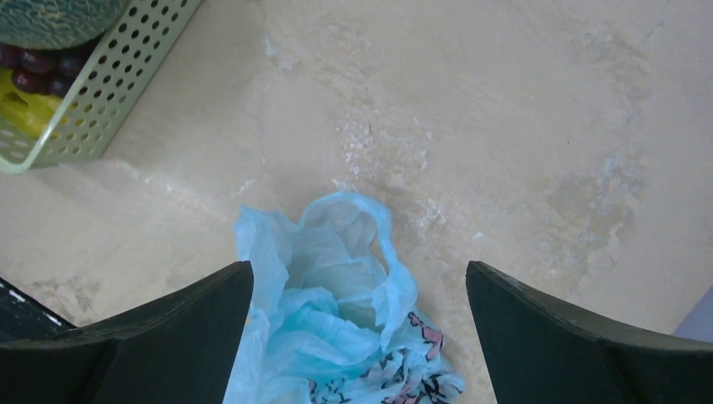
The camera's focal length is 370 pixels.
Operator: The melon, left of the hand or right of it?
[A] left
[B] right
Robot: [A] left
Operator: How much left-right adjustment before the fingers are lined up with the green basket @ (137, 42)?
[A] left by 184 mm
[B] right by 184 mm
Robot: [A] left by 184 mm
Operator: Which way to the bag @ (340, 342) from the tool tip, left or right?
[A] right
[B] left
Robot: [B] left
